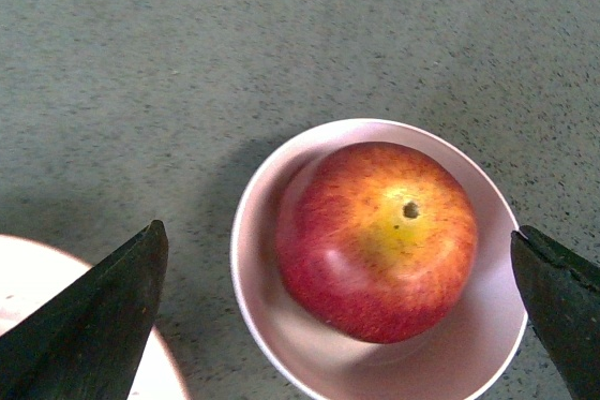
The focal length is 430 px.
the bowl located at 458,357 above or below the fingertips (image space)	below
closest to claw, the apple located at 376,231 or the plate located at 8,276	the apple
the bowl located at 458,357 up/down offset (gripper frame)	7.6 cm down
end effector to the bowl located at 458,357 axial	2.0 cm
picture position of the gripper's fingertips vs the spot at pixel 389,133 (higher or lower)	lower
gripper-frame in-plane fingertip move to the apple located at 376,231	1.9 cm right, 2.9 cm down
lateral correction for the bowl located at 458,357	right
